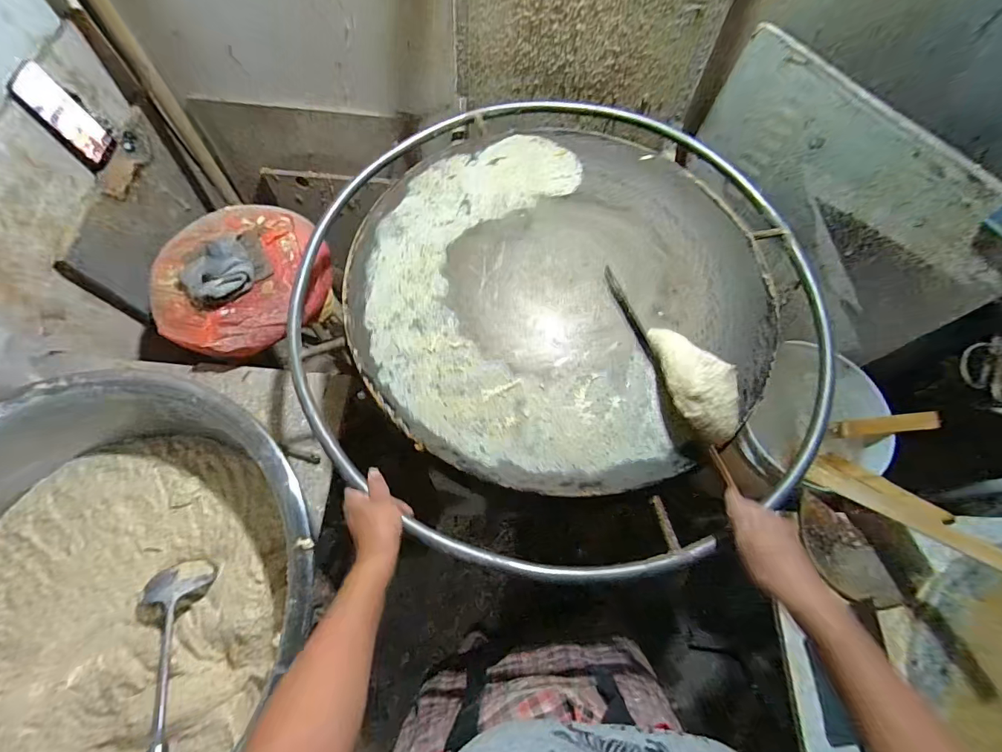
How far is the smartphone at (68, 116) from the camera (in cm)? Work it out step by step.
Edge pixels: (15, 72), (110, 160)
Real span across the view ≈ 23.5 cm
Span in the image = √((110 − 15)² + (160 − 72)²) = 129 px
Focal length ≈ 420 px
Depth = focal length × real span / span in the image = 420 × 23.5 / 129 = 76.5 cm
